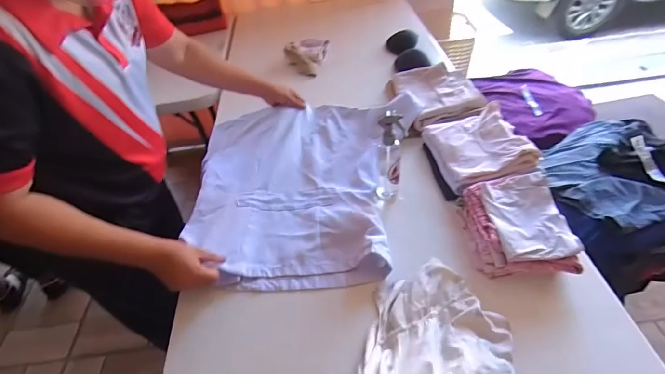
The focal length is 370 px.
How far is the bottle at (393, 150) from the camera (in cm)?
75.0
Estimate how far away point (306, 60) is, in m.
1.251
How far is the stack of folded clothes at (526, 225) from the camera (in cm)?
67.3
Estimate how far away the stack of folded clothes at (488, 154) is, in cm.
82.4
